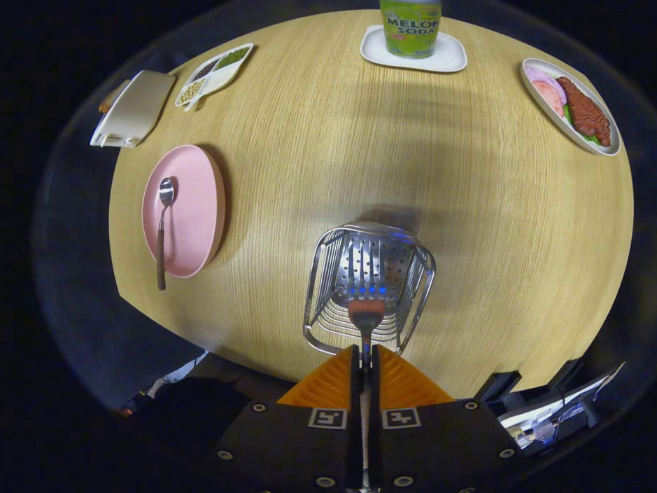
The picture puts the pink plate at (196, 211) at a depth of 286 millimetres.
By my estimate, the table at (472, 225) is 194 millimetres from the camera.
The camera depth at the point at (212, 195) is 271 millimetres.
